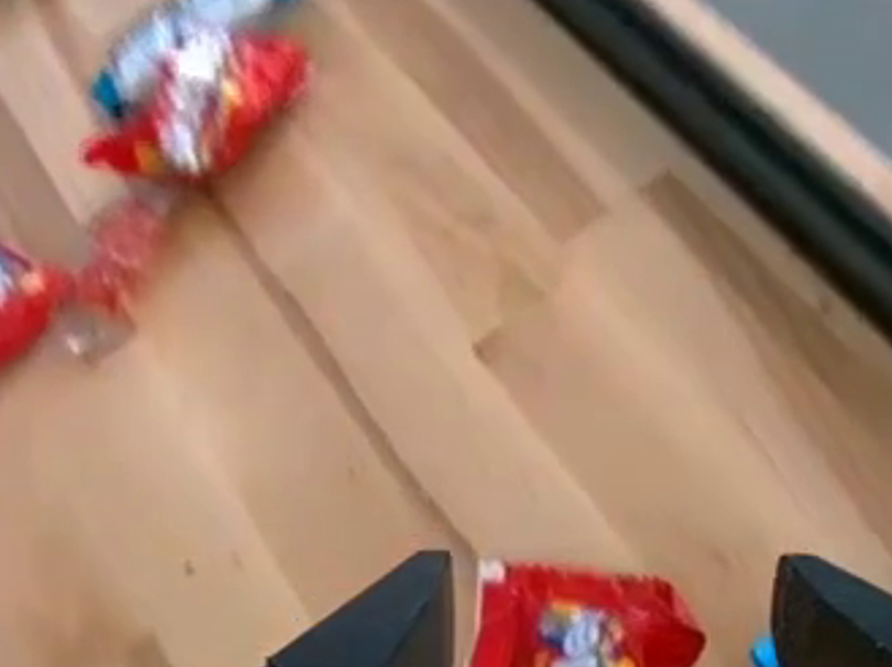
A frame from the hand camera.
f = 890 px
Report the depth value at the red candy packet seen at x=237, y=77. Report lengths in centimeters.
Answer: Maybe 30.7cm.
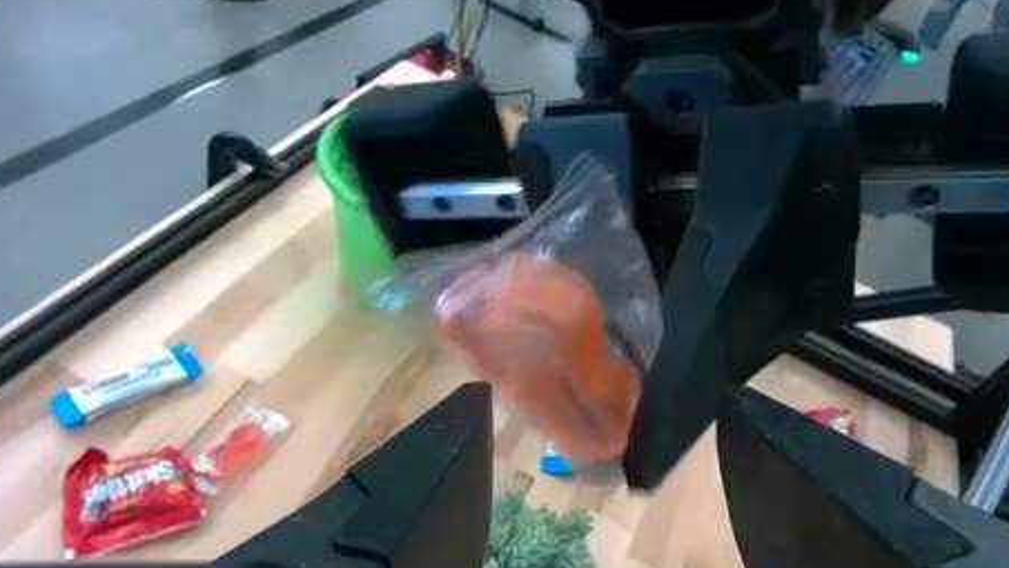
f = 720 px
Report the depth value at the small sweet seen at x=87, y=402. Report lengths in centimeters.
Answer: Maybe 49.6cm.
